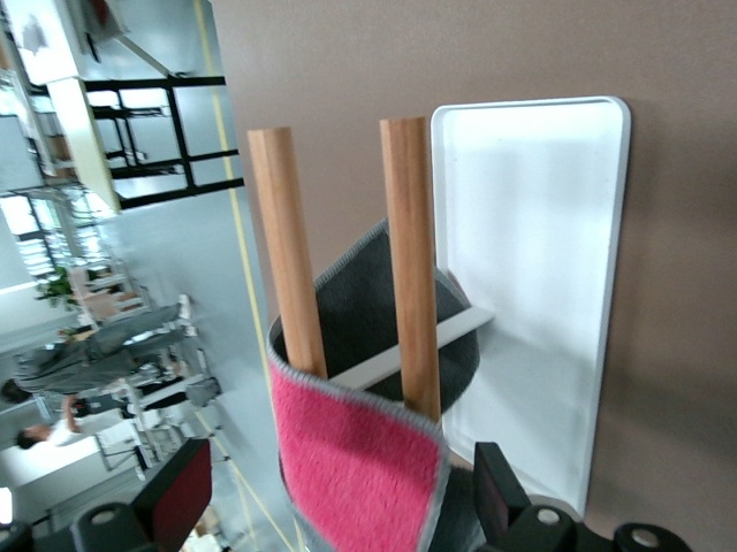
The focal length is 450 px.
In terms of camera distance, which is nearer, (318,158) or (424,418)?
(424,418)

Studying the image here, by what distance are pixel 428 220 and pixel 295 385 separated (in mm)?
88

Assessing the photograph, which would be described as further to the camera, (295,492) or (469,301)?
(469,301)

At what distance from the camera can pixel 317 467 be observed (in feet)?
0.597

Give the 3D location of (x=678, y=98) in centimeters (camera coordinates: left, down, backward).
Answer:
(-11.4, -6.8, -16.5)

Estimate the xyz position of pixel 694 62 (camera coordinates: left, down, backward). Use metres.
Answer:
(-0.115, -0.078, -0.158)

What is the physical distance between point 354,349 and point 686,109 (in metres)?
0.180

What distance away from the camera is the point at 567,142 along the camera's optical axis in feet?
0.655

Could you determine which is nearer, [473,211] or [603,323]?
[603,323]

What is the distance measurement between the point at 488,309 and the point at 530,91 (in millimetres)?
123

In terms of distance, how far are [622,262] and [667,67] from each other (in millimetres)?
80

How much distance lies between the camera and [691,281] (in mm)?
180

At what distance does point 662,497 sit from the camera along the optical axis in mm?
220

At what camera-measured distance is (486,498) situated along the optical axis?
0.428 ft

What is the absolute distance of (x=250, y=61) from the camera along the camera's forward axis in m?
0.401

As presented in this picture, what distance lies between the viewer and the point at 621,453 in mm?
231

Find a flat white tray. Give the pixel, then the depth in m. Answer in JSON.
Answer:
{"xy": [540, 286], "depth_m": 0.235}

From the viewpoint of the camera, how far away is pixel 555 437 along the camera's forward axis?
0.849ft
